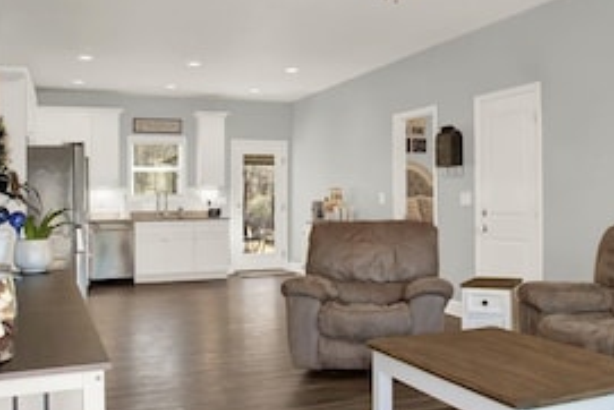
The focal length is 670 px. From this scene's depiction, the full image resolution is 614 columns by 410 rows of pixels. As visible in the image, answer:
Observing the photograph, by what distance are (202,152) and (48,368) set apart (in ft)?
28.6

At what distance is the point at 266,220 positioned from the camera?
35.2 feet

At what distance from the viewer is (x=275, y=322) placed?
20.4ft

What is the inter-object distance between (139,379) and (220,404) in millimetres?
816

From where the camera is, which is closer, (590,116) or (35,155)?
(590,116)

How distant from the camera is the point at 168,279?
9.18 metres

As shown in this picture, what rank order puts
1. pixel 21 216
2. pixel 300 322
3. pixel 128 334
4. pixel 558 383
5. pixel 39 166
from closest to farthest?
1. pixel 558 383
2. pixel 21 216
3. pixel 300 322
4. pixel 128 334
5. pixel 39 166

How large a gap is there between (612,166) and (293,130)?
6572mm

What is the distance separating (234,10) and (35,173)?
340cm

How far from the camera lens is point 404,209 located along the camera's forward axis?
740 cm

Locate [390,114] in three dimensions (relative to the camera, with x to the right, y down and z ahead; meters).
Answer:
(0.97, -1.03, 7.60)

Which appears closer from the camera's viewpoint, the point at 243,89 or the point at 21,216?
the point at 21,216

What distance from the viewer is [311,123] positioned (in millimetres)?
9921

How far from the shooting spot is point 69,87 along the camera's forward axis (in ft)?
31.0

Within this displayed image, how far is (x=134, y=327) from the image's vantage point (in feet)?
20.0

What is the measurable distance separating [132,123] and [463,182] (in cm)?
541

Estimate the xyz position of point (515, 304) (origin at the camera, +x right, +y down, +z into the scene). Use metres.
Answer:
(1.39, 0.66, 4.39)

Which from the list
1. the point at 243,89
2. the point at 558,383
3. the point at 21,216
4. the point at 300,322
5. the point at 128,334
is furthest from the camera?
the point at 243,89

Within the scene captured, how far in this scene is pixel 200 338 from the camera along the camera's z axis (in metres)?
5.56

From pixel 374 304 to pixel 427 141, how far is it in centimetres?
295

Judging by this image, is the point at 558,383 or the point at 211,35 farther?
the point at 211,35

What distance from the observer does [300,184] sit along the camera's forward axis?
1036 cm

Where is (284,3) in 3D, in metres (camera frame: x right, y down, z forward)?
(-0.16, -1.57, 5.28)
